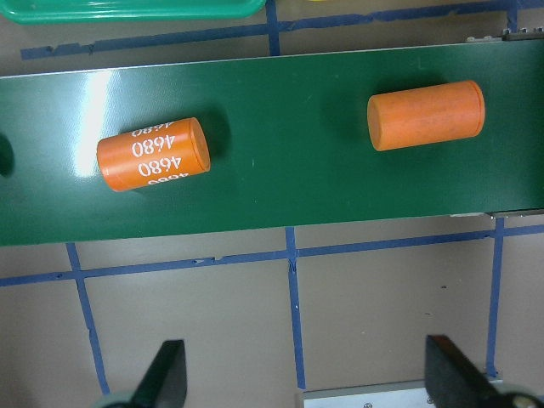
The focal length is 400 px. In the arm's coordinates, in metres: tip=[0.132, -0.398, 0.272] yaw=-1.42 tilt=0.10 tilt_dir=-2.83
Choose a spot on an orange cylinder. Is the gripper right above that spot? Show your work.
Orange cylinder: at (444, 112)
Going straight down, the gripper lands at: (283, 220)
Offset right in the image ≈ 0.129 m
Offset up in the image ≈ 0.094 m
Image right, in the arm's axes = (cos(yaw), sin(yaw)) = (cos(-1.42), sin(-1.42)) = (0.150, -0.989)
Image up, in the arm's axes = (-sin(yaw), cos(yaw)) = (0.989, 0.150)
Move = offset right × image right + offset up × image up = 0.129 × (0.150, -0.989) + 0.094 × (0.989, 0.150) = (0.112, -0.113) m
New position = tip + move = (0.132, -0.398) + (0.112, -0.113) = (0.244, -0.511) m
Length of the move = √(0.112² + (-0.113)²) = 0.159 m
Lined up (within 0.02 m)? 0.159 ≥ 0.02, so no
